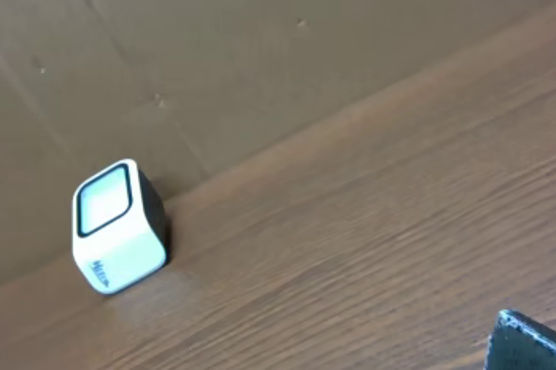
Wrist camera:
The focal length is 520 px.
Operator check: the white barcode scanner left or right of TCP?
Left

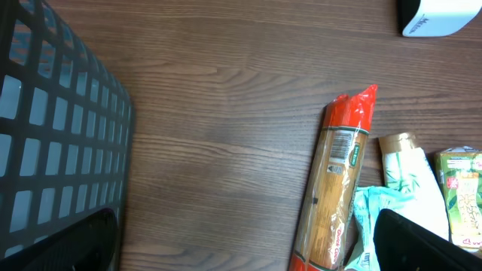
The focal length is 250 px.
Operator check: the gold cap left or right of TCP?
Right

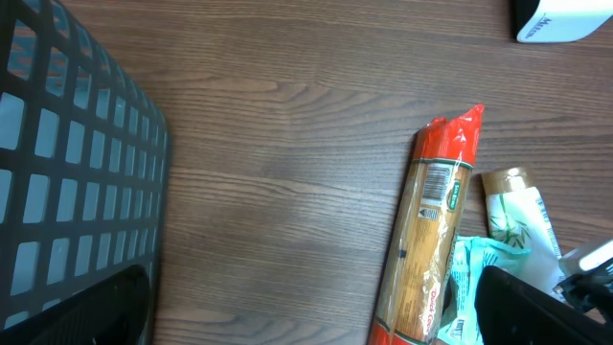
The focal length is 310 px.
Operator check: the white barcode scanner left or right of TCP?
Right

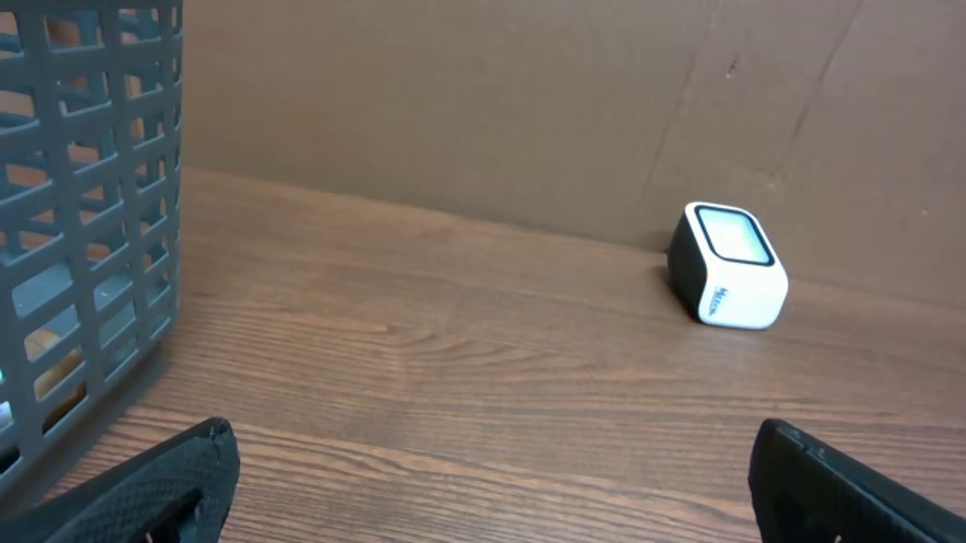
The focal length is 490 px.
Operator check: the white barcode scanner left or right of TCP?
Right

